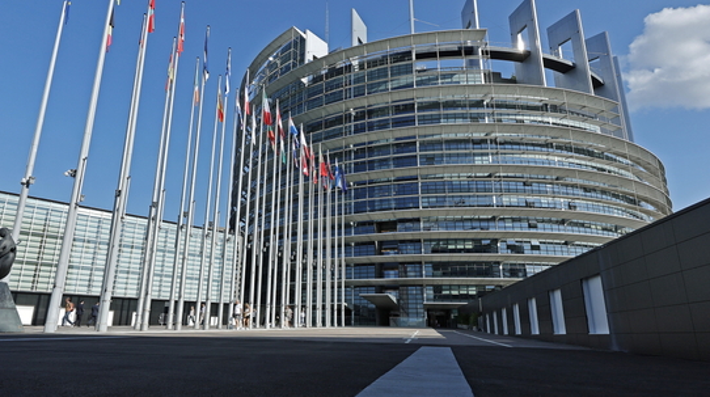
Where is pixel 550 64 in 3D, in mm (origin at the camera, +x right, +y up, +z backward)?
(30827, 21082, -73202)

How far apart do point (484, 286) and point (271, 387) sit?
174 feet

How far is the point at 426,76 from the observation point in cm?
6243

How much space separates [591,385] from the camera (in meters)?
5.21

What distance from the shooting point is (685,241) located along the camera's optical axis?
10140mm

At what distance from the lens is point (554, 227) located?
56.4 meters

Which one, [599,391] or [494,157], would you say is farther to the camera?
[494,157]

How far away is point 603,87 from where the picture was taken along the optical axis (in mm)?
76381

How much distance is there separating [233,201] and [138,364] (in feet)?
224

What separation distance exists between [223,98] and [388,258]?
34248mm

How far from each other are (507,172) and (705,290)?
48904 millimetres

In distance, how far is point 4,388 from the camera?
333cm

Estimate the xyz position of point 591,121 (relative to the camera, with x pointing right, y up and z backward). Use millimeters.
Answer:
(32731, 10668, -64379)

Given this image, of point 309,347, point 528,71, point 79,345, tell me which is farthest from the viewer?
point 528,71

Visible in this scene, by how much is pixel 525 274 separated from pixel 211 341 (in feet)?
161

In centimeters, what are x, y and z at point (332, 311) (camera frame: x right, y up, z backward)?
(-303, -1451, -5623)

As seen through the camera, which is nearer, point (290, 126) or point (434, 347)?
point (434, 347)

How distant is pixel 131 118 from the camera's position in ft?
60.0

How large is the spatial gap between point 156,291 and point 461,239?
116 feet

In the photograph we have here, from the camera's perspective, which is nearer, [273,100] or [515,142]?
[515,142]

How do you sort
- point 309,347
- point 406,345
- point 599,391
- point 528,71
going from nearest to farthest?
point 599,391 < point 309,347 < point 406,345 < point 528,71

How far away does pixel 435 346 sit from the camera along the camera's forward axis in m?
12.3

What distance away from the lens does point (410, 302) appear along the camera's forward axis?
54882mm
